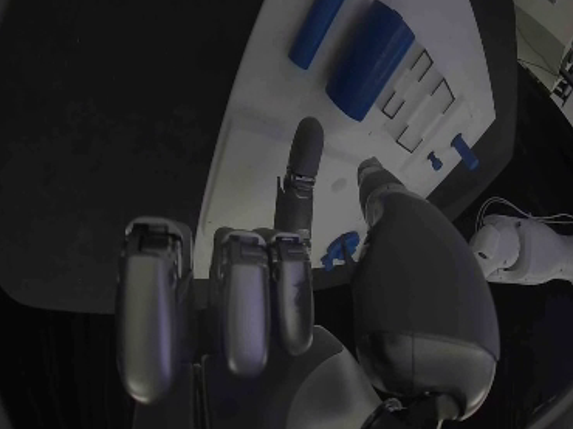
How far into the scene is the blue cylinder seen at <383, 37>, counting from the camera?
The camera is 0.104 meters from the blue cylinder seen at <383, 37>.
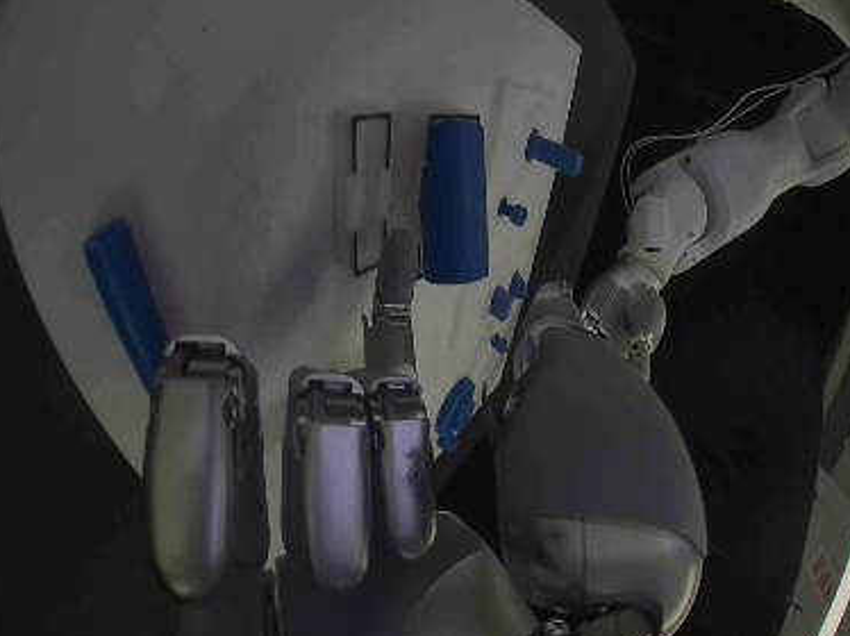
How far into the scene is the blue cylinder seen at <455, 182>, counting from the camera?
The camera is 0.128 meters from the blue cylinder seen at <455, 182>.
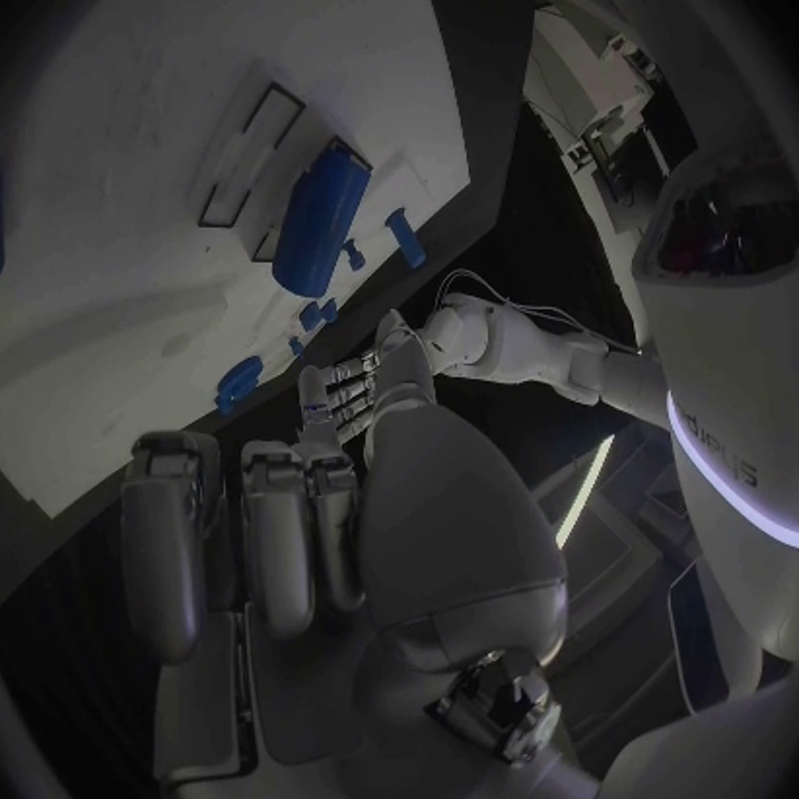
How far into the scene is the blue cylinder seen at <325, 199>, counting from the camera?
The camera is 0.103 meters from the blue cylinder seen at <325, 199>.
